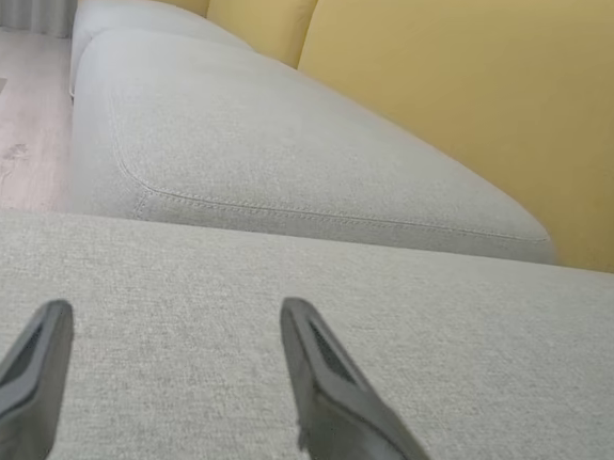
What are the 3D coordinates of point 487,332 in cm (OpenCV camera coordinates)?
(9.2, 5.4, 29.8)

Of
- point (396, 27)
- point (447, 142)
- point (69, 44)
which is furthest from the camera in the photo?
point (69, 44)

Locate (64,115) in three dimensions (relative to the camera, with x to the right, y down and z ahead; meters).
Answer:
(-0.838, -0.411, 1.728)

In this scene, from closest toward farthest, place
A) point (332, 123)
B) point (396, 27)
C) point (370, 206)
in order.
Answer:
point (370, 206), point (332, 123), point (396, 27)

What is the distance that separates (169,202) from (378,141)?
0.372m

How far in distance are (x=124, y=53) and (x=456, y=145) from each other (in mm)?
633

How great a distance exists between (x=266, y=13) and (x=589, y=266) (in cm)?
144.2

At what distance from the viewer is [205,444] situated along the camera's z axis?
0.162 metres

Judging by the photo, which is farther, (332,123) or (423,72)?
(423,72)

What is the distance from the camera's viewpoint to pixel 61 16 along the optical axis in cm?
314.3

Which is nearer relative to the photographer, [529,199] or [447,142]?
[529,199]

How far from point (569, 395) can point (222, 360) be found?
0.162m

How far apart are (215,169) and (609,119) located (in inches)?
19.96

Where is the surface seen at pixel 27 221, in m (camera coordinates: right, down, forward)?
(-0.162, -0.007, 0.280)

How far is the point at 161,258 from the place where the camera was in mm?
273

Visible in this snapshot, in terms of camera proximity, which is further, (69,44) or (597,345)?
(69,44)

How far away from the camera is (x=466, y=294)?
34.0 centimetres

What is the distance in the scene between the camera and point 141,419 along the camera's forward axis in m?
0.162

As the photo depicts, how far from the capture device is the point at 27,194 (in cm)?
110.9

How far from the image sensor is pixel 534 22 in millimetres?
877

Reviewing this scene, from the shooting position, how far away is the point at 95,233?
289mm

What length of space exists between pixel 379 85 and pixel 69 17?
108.74 inches

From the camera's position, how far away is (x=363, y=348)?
24.4 centimetres
